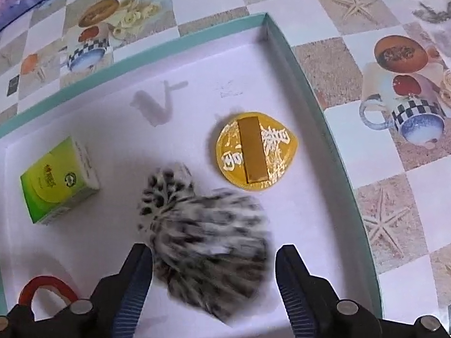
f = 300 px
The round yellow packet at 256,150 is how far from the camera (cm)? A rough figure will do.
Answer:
Around 18 cm
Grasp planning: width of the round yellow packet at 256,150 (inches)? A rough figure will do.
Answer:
Around 2 in
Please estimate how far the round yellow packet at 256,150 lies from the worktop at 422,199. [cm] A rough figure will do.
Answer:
Around 13 cm
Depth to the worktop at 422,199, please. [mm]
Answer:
Around 171 mm
